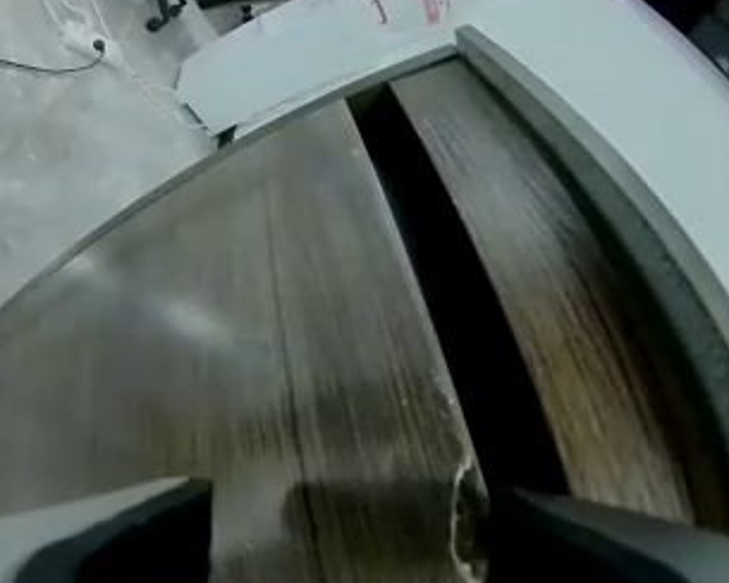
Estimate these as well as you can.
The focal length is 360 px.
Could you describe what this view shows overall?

The view looks closely at a brown wood-patterned surface with a long dark gap running across it and a grey raised edge around it. White surfaces lie beyond the edge, and a grey floor with cables is visible at the upper left. Parts of the gripper show along the bottom.

At what distance from the camera does the point at (534, 264) appear (millimeters)?

125 mm

Give the depth of the point at (672, 173) relative to the camera. [millimeters]

673 mm

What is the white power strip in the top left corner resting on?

The grey floor

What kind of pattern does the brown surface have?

Streaky wood grain

What's the straight distance from the point at (393, 34) over to the point at (297, 395) (millimeters)?

1576 mm

Estimate the distance from the camera to the point at (297, 395). [millimeters]

133 mm

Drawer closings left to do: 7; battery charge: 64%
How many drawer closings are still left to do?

There are 7 drawer closings left to do.

